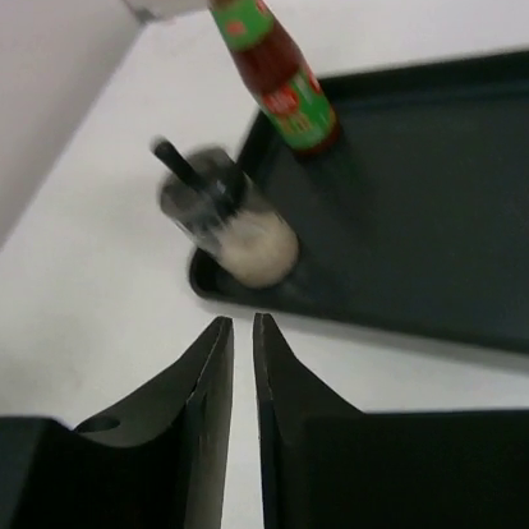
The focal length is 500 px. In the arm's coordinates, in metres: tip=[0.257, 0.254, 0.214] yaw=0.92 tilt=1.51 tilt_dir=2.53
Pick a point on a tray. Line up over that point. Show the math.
Tray: at (483, 206)
Going straight down, the gripper lands at: (421, 470)
Gap right in the picture ≈ 0.079 m
Gap up in the picture ≈ 0.167 m
Picture right, in the arm's axes = (cos(yaw), sin(yaw)) = (cos(0.92), sin(0.92)) = (0.606, 0.796)
Picture up, in the arm's axes = (-sin(yaw), cos(yaw)) = (-0.796, 0.606)
Move = gap right × picture right + gap up × picture up = 0.079 × (0.606, 0.796) + 0.167 × (-0.796, 0.606) = (-0.085, 0.164) m
Goal = tip + move = (0.257, 0.254) + (-0.085, 0.164) = (0.172, 0.418) m
Length of the move = √((-0.085)² + 0.164²) = 0.185 m
Lined up before the move (within 0.02 m)? 0.185 ≥ 0.02, so no
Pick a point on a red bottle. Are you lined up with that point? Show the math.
Red bottle: at (279, 78)
Going straight down, the gripper lands at: (421, 470)
Gap right in the picture ≈ -0.031 m
Gap up in the picture ≈ 0.277 m
Picture right, in the arm's axes = (cos(yaw), sin(yaw)) = (cos(0.92), sin(0.92)) = (0.606, 0.796)
Picture up, in the arm's axes = (-sin(yaw), cos(yaw)) = (-0.796, 0.606)
Move = gap right × picture right + gap up × picture up = -0.031 × (0.606, 0.796) + 0.277 × (-0.796, 0.606) = (-0.239, 0.143) m
Goal = tip + move = (0.257, 0.254) + (-0.239, 0.143) = (0.018, 0.397) m
Length of the move = √((-0.239)² + 0.143²) = 0.279 m
Lined up (within 0.02 m)? 0.279 ≥ 0.02, so no
